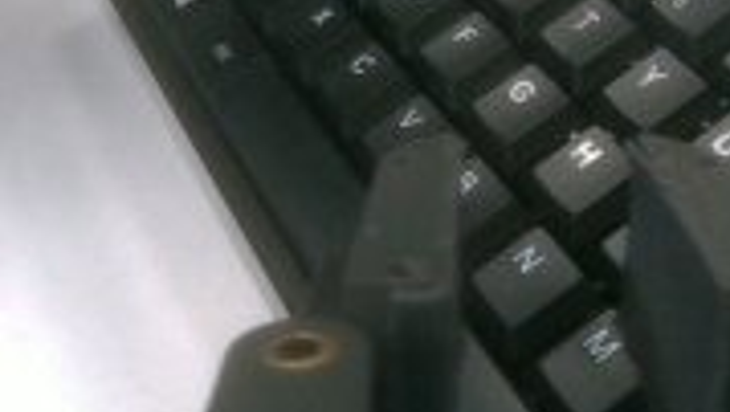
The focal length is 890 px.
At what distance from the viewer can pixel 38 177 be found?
8.60 inches

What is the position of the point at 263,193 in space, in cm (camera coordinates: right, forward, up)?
(-1.9, 17.2, 0.3)

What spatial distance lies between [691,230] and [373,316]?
30mm

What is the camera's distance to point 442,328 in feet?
0.243

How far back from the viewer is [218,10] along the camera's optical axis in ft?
0.659

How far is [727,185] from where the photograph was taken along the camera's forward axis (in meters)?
0.086

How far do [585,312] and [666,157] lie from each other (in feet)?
0.154

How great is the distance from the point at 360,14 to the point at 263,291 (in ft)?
0.203

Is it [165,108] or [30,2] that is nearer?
[165,108]

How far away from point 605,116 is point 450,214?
0.248 ft

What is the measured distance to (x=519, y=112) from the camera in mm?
156

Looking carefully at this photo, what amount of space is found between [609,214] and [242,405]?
9.1 centimetres

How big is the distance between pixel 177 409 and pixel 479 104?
0.262 feet

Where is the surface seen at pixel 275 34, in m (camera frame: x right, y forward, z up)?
(-0.019, 0.191, 0.037)

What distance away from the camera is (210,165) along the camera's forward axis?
18.4cm

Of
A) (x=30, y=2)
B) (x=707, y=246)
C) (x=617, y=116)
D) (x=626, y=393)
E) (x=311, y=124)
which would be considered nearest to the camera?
(x=707, y=246)

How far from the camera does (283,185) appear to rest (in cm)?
17.0

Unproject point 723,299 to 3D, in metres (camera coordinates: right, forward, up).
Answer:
(0.029, 0.070, -0.008)

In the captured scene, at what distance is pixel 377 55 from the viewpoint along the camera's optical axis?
17.6 cm

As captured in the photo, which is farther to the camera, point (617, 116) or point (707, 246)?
point (617, 116)

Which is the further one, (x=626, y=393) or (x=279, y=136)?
(x=279, y=136)

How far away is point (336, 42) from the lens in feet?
0.601

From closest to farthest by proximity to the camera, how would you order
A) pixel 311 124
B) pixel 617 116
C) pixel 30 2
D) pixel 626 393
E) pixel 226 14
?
pixel 626 393 → pixel 617 116 → pixel 311 124 → pixel 226 14 → pixel 30 2
